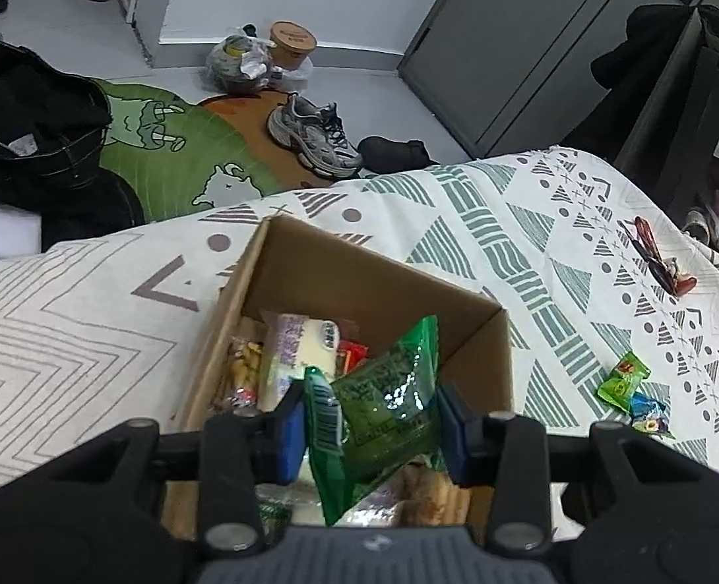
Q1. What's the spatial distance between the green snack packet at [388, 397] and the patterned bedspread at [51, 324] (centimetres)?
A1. Approximately 22 centimetres.

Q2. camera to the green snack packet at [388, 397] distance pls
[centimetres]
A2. Approximately 14 centimetres.

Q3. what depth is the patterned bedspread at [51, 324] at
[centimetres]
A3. Approximately 25 centimetres.

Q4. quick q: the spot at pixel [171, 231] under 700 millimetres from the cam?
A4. Yes.

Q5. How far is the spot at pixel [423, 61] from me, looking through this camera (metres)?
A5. Approximately 1.63 metres.

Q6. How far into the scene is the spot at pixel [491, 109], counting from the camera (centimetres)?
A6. Approximately 147 centimetres.

